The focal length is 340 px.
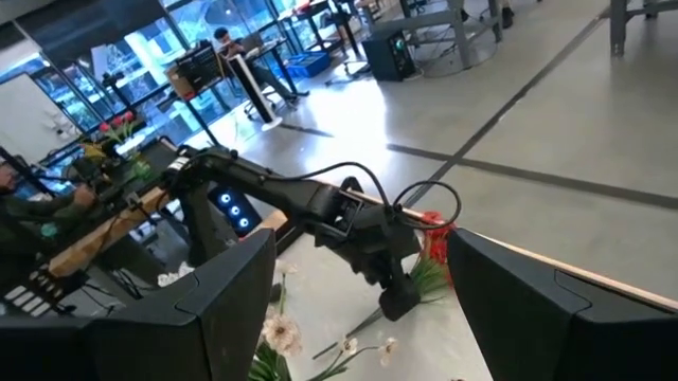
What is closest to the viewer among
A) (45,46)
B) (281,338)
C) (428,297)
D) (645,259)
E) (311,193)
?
(281,338)

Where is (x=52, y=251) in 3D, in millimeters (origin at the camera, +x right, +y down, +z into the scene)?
(-1186, 261, 1427)

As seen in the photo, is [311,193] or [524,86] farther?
[524,86]

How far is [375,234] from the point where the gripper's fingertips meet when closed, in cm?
37.3

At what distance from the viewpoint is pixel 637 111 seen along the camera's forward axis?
6.278ft

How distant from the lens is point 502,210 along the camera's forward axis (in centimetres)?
177.3

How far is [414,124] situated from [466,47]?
0.939 m

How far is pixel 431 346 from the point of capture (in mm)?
549

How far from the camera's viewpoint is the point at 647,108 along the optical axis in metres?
1.901

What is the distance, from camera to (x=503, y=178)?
1.938 meters

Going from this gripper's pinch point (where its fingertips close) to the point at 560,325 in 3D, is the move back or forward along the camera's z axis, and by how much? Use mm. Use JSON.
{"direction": "back", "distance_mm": 47}

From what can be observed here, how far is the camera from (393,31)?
324.3 cm

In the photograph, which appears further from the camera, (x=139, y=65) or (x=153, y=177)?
(x=139, y=65)

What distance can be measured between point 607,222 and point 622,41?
1579 mm

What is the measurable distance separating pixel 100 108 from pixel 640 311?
13.856ft

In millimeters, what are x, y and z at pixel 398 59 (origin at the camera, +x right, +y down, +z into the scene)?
(596, -1244, 3325)

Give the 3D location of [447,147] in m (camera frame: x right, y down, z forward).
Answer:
(0.748, -0.280, 2.341)

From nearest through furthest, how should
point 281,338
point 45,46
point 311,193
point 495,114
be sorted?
point 281,338
point 311,193
point 495,114
point 45,46

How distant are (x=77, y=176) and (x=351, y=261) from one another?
1497 mm

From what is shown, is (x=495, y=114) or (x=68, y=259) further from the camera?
(x=495, y=114)

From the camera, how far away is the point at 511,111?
7.810ft

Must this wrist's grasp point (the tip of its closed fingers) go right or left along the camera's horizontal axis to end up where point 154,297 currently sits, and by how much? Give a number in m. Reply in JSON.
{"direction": "left", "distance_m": 0.044}

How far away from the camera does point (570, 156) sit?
1.861m

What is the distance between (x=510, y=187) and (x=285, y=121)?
2646 mm

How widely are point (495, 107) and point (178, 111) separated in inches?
122.53

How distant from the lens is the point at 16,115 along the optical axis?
9.996 feet

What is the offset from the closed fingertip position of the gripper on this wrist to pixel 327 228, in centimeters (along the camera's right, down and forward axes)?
(-2.3, 3.7, 38.0)
